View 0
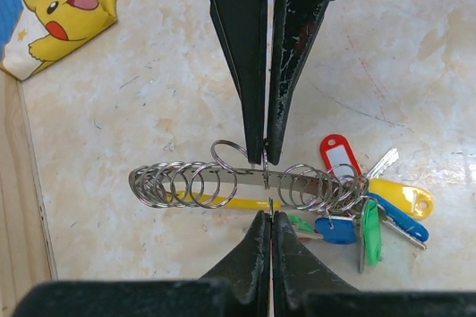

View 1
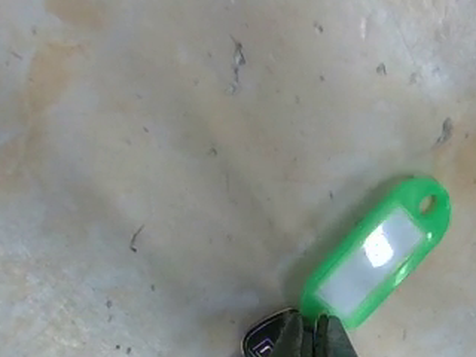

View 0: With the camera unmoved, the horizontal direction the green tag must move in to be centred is left.
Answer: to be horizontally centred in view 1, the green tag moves left.
